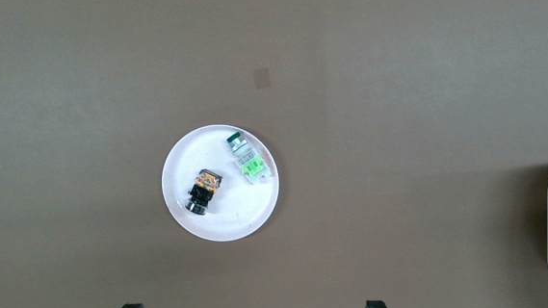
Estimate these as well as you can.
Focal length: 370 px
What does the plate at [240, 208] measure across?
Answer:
0.185m
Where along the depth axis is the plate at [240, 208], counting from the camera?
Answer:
0.603m
